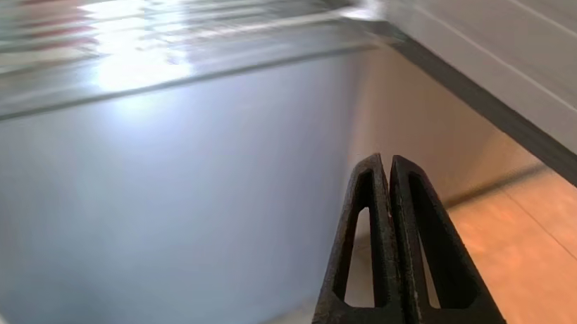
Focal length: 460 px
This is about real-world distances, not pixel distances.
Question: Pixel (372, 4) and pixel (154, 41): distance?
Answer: Approximately 27.9cm.

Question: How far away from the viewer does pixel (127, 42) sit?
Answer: Approximately 53.7cm.

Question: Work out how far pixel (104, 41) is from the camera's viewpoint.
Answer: Approximately 52.7cm.

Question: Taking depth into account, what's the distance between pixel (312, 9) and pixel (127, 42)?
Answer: Approximately 22.8cm.

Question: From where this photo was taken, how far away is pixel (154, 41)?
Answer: Approximately 54.5cm.

